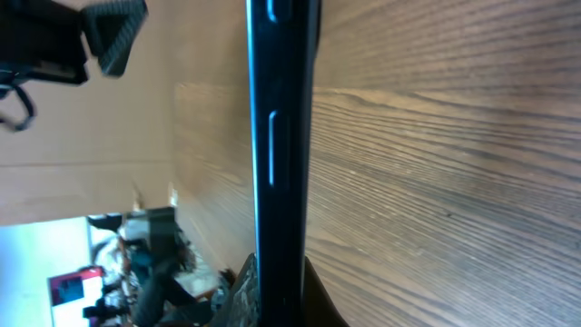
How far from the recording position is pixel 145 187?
2.803 feet

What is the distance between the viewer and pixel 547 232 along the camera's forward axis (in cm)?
17.8

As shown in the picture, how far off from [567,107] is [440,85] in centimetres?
7.7

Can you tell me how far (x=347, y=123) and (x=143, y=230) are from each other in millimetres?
3447

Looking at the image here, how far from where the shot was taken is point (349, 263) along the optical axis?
31.6 cm

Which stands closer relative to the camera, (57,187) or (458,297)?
(458,297)

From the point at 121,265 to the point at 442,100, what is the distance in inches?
138.09

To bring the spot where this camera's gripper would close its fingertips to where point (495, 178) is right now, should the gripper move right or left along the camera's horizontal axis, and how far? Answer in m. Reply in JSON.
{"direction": "right", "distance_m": 0.141}

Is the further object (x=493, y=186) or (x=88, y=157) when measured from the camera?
(x=88, y=157)

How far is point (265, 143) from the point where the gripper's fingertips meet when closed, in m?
0.055

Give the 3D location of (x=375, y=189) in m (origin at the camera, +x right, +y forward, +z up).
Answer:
(0.084, 0.281, -0.026)

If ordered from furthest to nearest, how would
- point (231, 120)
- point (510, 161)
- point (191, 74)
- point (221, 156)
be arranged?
point (191, 74), point (221, 156), point (231, 120), point (510, 161)

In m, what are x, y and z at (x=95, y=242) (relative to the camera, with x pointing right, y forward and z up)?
(-2.020, 3.068, -0.842)

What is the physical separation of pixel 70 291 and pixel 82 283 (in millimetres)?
80

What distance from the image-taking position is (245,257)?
1.728 feet

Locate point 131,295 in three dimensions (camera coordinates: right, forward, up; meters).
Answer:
(-1.129, 2.102, -0.962)

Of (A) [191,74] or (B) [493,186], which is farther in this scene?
(A) [191,74]

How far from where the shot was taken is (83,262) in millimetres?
3005

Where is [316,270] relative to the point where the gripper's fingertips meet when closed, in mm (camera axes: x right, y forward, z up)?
(35, 269, -99)

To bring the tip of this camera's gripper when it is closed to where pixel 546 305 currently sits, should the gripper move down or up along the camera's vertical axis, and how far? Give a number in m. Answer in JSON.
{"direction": "down", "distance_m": 0.055}

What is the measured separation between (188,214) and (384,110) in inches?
26.25

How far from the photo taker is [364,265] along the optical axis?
11.82 inches

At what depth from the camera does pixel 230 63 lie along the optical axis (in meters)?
0.515

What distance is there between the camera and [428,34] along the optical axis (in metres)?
0.229

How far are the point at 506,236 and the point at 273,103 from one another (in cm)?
21.6

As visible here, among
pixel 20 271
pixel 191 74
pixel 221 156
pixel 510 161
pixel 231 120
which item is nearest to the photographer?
pixel 510 161

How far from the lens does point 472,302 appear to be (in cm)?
21.6
